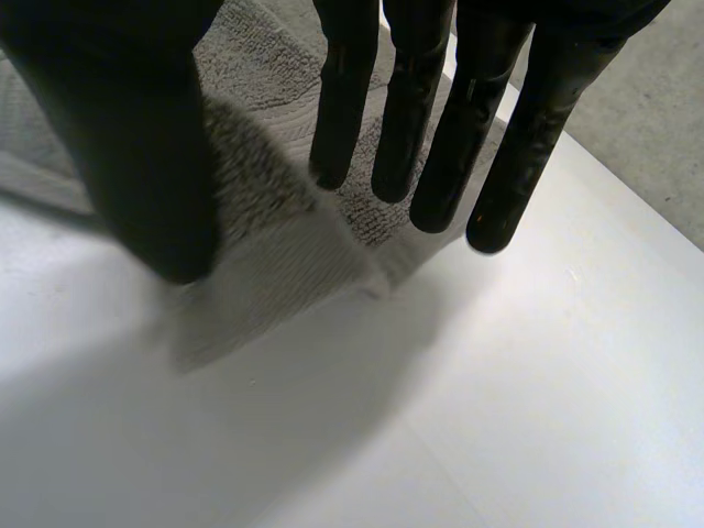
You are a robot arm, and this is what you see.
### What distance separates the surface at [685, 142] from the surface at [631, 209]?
10.4 cm.

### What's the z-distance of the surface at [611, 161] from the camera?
54.4 cm.

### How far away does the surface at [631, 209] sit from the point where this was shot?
48.6 cm.

